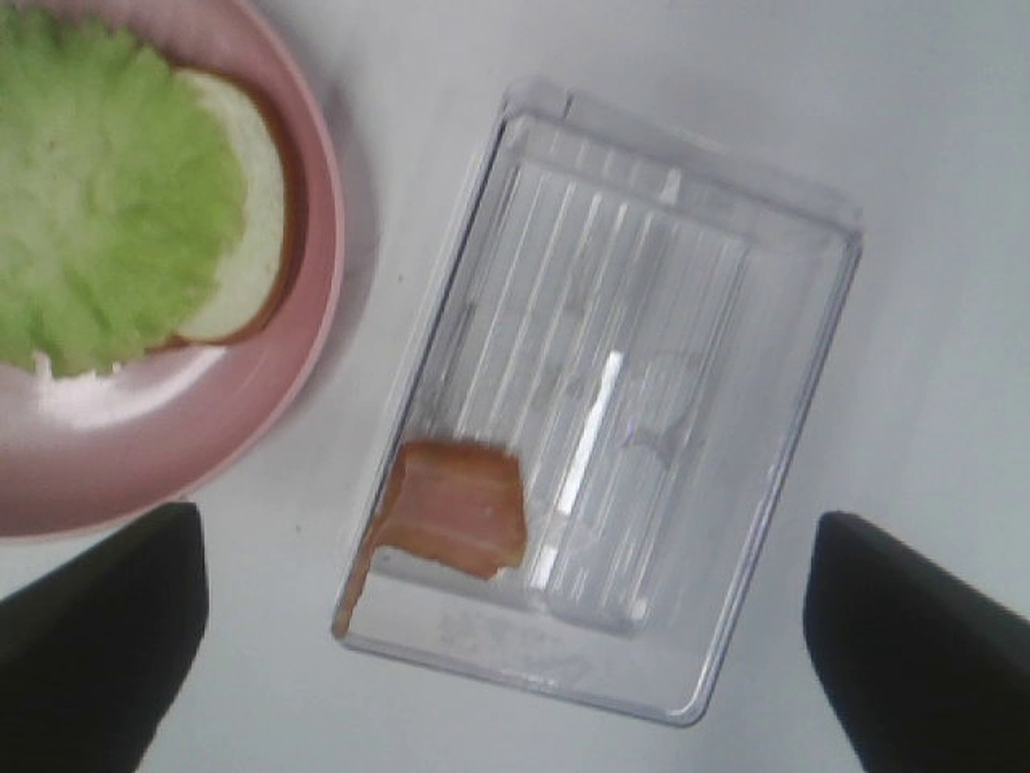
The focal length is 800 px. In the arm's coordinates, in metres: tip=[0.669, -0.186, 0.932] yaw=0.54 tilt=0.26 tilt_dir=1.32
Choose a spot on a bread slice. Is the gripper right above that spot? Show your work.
Bread slice: pixel (251, 269)
Where the gripper would land: (411, 349)
Gap right in the image: about -0.054 m
Gap up in the image: about 0.031 m
Image right, in the arm's axes = (cos(yaw), sin(yaw)) = (cos(0.54), sin(0.54)) = (0.858, 0.514)
Image up, in the arm's axes = (-sin(yaw), cos(yaw)) = (-0.514, 0.858)
Move = gap right * image right + gap up * image up = -0.054 * (0.858, 0.514) + 0.031 * (-0.514, 0.858) = (-0.062, -0.001) m
Goal = tip + move = (0.669, -0.186) + (-0.062, -0.001) = (0.607, -0.187) m
Distance to move = sqrt((-0.062)^2 + (-0.001)^2) = 0.062 m
Lined up (within 0.02 m)? 0.062 >= 0.02, so no
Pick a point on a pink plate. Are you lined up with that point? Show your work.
Pink plate: pixel (94, 450)
Where the gripper would land: (411, 349)
Gap right in the image: about -0.110 m
Gap up in the image: about -0.031 m
Image right, in the arm's axes = (cos(yaw), sin(yaw)) = (cos(0.54), sin(0.54)) = (0.858, 0.514)
Image up, in the arm's axes = (-sin(yaw), cos(yaw)) = (-0.514, 0.858)
Move = gap right * image right + gap up * image up = -0.110 * (0.858, 0.514) + (-0.031) * (-0.514, 0.858) = (-0.078, -0.083) m
Goal = tip + move = (0.669, -0.186) + (-0.078, -0.083) = (0.591, -0.269) m
Distance to move = sqrt((-0.078)^2 + (-0.083)^2) = 0.114 m
Lined up (within 0.02 m)? 0.114 >= 0.02, so no
